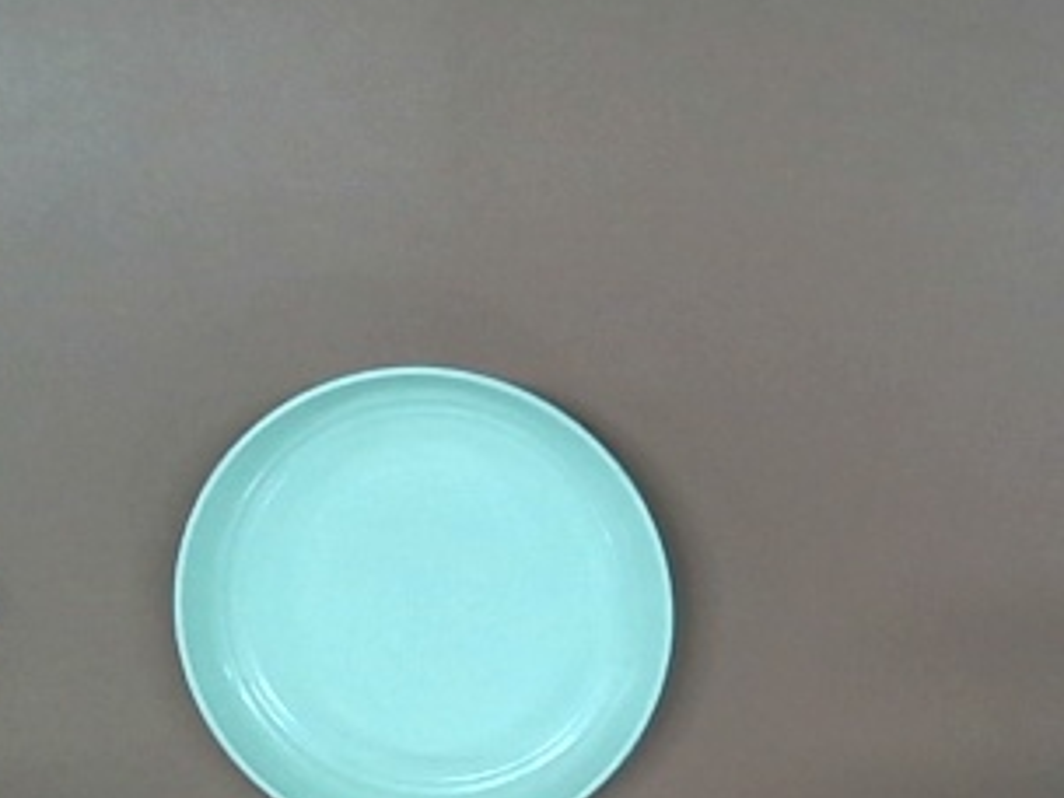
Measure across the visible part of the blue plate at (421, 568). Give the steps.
Real size ≈ 19.8 cm
Edges: (176, 609), (670, 609)
Size in pixels = 670 − 176 = 494 px
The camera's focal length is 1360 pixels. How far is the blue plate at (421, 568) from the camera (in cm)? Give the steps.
Depth = focal length × real size ÷ size in pixels = 1360 × 19.8 ÷ 494 = 54.5 cm
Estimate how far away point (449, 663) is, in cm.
56.3
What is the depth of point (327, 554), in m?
0.554
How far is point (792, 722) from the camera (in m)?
0.575
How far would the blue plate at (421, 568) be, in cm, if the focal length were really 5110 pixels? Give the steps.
Depth = focal length × real size ÷ size in pixels = 5110 × 19.8 ÷ 494 = 204.8 cm
